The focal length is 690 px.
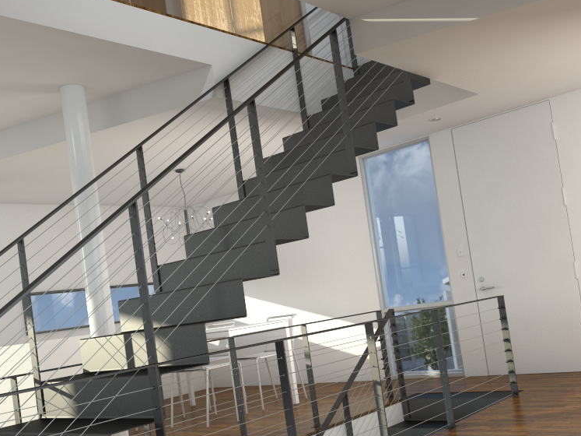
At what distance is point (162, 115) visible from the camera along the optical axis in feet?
15.2

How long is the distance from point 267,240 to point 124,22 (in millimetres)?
1623

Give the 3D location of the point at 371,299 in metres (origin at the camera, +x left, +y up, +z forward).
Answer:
(-0.79, -0.79, 6.67)

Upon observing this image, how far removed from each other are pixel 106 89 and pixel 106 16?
792 millimetres

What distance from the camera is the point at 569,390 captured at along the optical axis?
4595 millimetres

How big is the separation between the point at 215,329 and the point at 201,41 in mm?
2565

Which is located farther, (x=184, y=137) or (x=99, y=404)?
(x=184, y=137)

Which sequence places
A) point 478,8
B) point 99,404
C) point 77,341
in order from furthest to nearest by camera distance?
point 77,341 > point 478,8 > point 99,404

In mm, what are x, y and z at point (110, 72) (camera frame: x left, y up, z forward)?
(1096, 878, 4325)

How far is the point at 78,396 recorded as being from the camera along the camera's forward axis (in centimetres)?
293

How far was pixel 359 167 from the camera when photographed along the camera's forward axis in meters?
6.78

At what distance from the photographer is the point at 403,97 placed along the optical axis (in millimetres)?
4447

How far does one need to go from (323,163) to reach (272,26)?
5.22 feet

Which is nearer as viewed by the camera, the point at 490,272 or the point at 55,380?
the point at 55,380

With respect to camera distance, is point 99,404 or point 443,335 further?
point 443,335

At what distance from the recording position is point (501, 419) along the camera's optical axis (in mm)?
3991

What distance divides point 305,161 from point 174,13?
4.16ft

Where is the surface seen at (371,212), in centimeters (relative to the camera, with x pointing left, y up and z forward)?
(-79, 6, 674)

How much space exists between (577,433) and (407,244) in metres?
3.22

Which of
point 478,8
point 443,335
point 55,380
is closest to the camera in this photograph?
point 55,380

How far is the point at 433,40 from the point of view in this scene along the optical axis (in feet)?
12.8

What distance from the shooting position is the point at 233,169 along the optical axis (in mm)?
6635

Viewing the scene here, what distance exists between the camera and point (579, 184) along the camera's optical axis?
5372 millimetres
